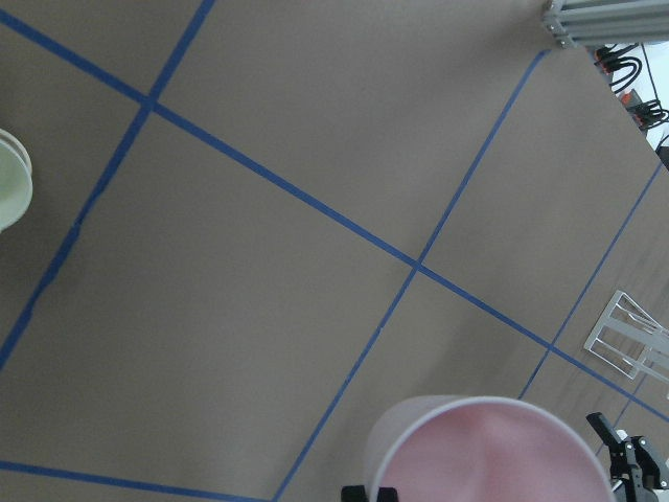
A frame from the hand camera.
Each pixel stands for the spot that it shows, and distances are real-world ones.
### Give an estimate of the distance between point (501, 54) and point (590, 210). Tell me briefly.
Around 34.7cm.

### Give an estimate of the distance between point (390, 282) and point (424, 138). Tell me briefly.
Around 19.6cm.

### Give an estimate of the distance between point (108, 256) and point (64, 296). Tell me briefly.
Around 5.6cm.

### If I'm looking through this camera, how far away is point (64, 296)? Tell me briefly.
Roughly 47.2cm.

### Give me the depth of point (424, 138). Tell me briefly.
About 62.1cm.

### How far into the scene is point (549, 299), counting from the camera? Tell me briefly.
Approximately 85.3cm.

### Depth estimate for point (108, 256), please. Tell me briefly.
It's roughly 48.1cm from the lens.

